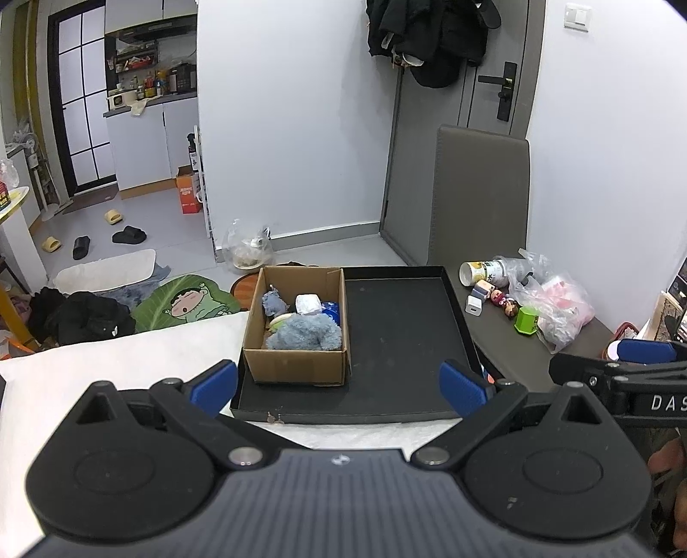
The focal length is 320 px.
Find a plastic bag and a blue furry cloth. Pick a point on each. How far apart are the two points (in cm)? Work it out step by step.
Plastic bag: pixel (563, 297), depth ~ 65.7 cm
Blue furry cloth: pixel (316, 332), depth ~ 46.6 cm
Gap in the image plane ~ 60.1 cm
Depth gap = 65.7 - 46.6 = 19.1 cm
Distance = sqrt(gap in the image plane**2 + depth gap**2) = sqrt(60.1**2 + 19.1**2) = 63.1 cm
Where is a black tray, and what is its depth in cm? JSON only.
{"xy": [406, 322], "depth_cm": 60.7}
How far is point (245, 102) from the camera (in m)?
1.108
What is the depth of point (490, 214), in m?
0.775
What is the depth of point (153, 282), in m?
1.335
